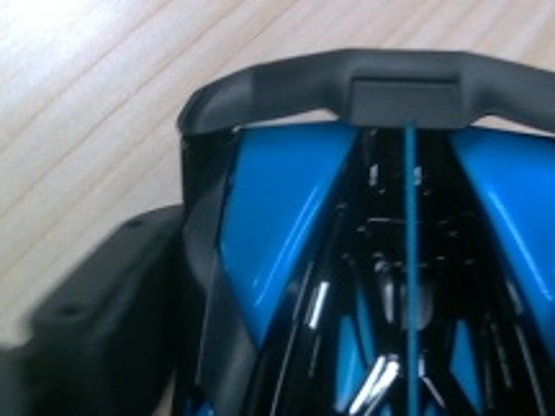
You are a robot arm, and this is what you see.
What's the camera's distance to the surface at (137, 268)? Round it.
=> ~8 centimeters
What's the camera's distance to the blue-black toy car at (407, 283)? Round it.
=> ~7 centimeters
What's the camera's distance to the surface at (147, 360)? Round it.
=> ~8 centimeters
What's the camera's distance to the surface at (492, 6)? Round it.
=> ~13 centimeters
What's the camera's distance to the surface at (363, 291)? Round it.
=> ~7 centimeters
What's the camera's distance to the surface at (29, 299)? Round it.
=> ~11 centimeters
